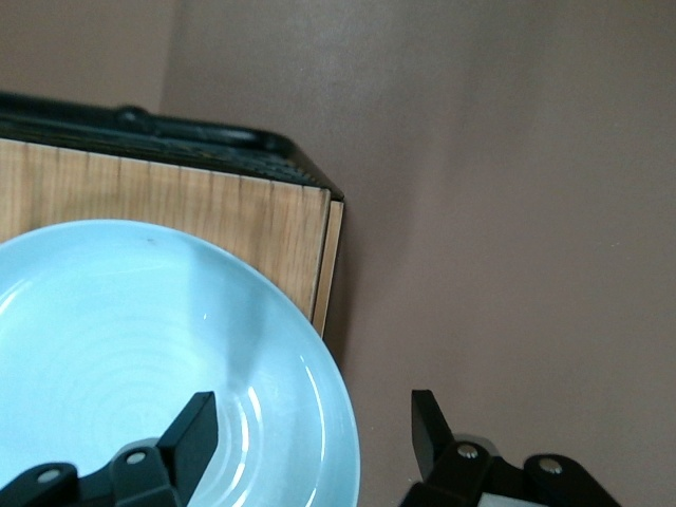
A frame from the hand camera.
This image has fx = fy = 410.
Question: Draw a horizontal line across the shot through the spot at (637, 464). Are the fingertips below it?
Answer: No.

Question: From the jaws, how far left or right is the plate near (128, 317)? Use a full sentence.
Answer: Seen from the wrist camera, the plate near (128, 317) is offset from the fingertips by 0.072m left.

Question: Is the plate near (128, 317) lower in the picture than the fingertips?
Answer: No.

